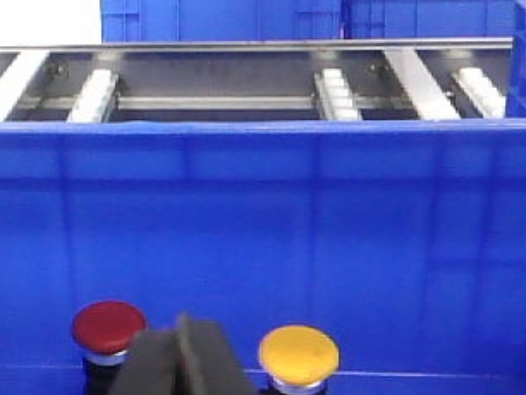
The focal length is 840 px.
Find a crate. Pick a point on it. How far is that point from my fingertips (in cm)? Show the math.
Where the fingertips would meet: at (178, 389), depth ≈ 11.7 cm
Crate: at (287, 2), depth ≈ 132.3 cm
Ahead = object depth - fingertip depth = 132.3 - 11.7 = 120.6 cm
Right of the fingertips ≈ 17.9 cm
Down from the fingertips ≈ -28.1 cm
Total distance = sqrt(ahead^2 + right^2 + down^2) = sqrt(120.6^2 + 17.9^2 + (-28.1)^2) = 125.1 cm
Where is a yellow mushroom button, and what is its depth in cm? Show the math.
Pixel: (298, 354)
Edges: (260, 356), (337, 356)
Apparent size = 337 - 260 = 77 px
True size ≈ 3.6 cm
Distance = focal length * true size / apparent size = 840 * 3.6 / 77 = 39.3 cm
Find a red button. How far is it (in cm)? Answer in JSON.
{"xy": [103, 328], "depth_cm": 41.9}
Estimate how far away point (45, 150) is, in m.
0.45
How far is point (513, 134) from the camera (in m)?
0.43
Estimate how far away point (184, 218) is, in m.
0.46
